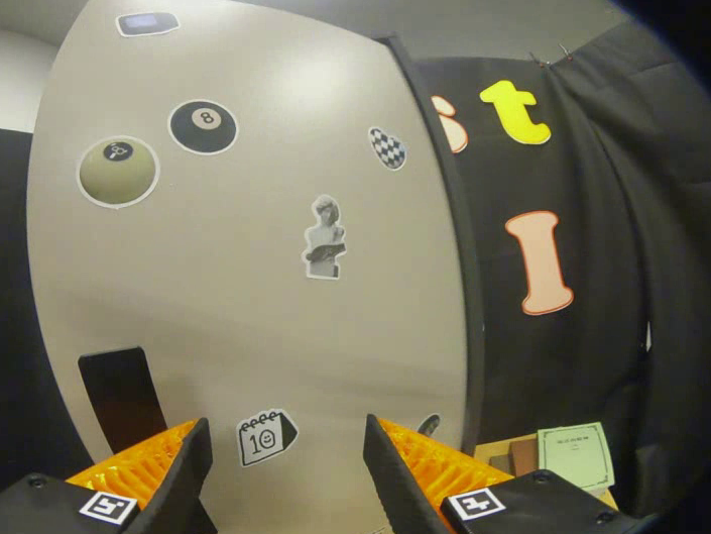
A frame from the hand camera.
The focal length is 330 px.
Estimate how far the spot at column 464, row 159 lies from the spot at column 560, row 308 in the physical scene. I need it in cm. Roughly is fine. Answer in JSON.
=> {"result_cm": 53}
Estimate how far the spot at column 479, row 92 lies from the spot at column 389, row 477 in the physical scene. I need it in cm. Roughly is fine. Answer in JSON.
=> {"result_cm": 111}
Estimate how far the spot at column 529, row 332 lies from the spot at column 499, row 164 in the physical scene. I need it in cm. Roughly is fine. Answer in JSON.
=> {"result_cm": 53}
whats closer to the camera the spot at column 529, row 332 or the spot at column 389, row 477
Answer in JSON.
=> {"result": "spot at column 389, row 477"}
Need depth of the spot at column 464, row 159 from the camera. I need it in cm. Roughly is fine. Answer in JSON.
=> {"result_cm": 84}
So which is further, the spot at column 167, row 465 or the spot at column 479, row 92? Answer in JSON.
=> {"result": "spot at column 479, row 92"}
